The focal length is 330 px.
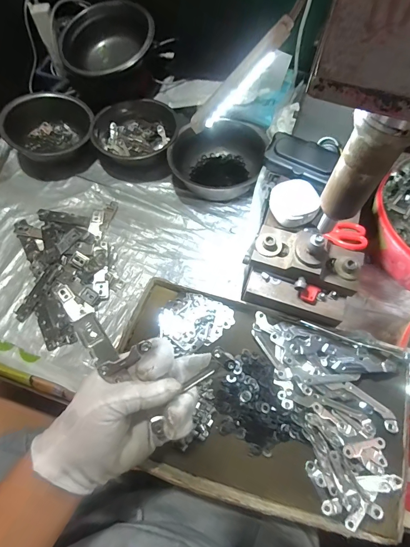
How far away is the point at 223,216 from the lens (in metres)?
0.551

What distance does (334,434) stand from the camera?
336 millimetres

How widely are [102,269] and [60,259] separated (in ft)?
0.215

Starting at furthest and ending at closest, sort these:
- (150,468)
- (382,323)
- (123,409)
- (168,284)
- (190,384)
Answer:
(382,323)
(168,284)
(150,468)
(190,384)
(123,409)

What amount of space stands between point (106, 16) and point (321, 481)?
2.439 feet

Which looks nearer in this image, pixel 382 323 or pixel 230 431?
pixel 230 431

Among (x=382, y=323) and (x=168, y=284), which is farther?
(x=382, y=323)

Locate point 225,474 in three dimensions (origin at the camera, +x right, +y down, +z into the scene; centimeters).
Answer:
(2.0, 19.9, 33.0)

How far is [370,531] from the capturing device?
0.298 m

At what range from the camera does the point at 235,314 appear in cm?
39.8

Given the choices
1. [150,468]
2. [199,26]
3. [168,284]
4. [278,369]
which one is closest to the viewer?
[150,468]

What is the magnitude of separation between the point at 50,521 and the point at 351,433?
28.4 centimetres

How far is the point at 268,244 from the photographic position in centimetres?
37.4

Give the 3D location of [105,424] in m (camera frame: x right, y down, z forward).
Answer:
(-0.073, 0.111, 0.246)

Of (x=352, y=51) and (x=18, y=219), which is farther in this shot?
(x=18, y=219)

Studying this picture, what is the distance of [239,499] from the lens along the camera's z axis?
0.310m

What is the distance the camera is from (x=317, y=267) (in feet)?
1.175

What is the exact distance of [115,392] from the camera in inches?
9.85

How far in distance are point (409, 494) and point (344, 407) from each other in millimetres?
148

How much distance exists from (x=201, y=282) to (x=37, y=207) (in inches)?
11.98

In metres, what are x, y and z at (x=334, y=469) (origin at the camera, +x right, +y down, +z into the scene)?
(0.125, 0.189, 0.321)

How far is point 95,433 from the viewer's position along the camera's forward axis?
0.804ft

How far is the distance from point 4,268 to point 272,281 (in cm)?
39.4
